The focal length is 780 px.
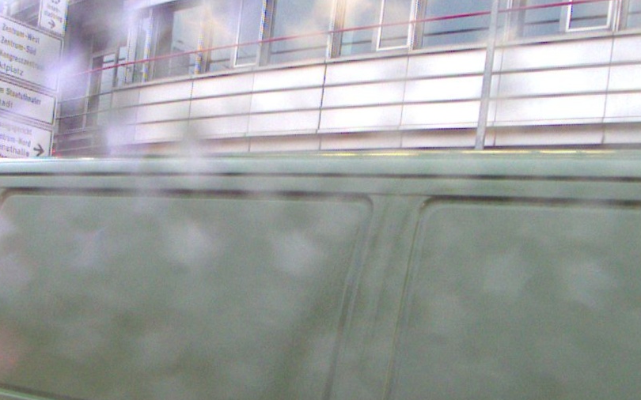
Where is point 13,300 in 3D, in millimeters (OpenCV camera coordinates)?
(-795, 247, 1962)

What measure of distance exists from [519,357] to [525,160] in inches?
14.8

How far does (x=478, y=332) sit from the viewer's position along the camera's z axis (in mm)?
1288

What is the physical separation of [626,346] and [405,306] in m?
0.38

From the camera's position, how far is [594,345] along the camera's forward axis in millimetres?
1215

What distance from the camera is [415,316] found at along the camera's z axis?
1361mm

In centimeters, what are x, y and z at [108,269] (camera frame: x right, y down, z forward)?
(-50, 15, 179)

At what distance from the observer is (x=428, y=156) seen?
1.67 meters

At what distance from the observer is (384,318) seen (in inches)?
54.5

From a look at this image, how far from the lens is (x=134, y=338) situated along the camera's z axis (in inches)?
62.2

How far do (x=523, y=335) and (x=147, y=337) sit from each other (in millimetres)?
858

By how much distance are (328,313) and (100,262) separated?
0.76m

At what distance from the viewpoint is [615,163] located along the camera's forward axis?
1.51 m

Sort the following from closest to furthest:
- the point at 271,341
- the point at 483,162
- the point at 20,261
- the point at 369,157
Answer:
the point at 271,341 → the point at 483,162 → the point at 369,157 → the point at 20,261

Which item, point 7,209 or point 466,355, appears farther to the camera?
point 7,209

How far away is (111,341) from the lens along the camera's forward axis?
1630 mm

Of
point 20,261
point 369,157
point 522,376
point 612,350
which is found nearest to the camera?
point 612,350

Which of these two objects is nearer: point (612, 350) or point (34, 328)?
point (612, 350)

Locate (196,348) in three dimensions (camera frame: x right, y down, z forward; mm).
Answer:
(-252, 288, 1550)

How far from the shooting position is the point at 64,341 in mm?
1812

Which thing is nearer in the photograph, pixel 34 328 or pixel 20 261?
pixel 34 328

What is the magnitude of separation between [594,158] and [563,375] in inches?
18.3

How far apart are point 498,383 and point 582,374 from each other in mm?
141
